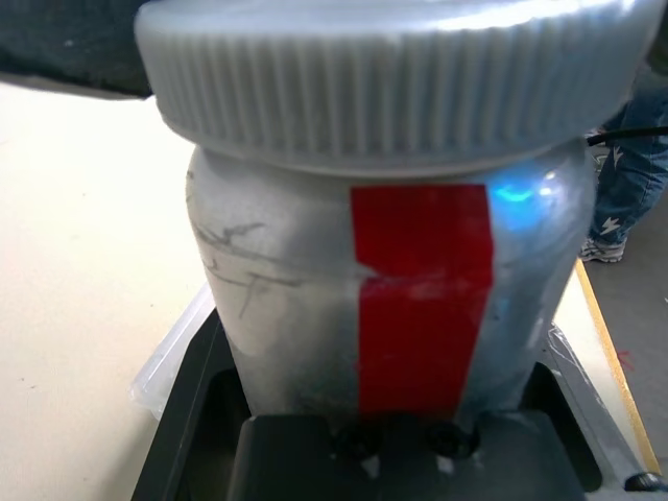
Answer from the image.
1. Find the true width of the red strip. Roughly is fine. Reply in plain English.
Approximately 17 mm.
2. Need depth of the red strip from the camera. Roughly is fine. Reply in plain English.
I'd say 53 mm.
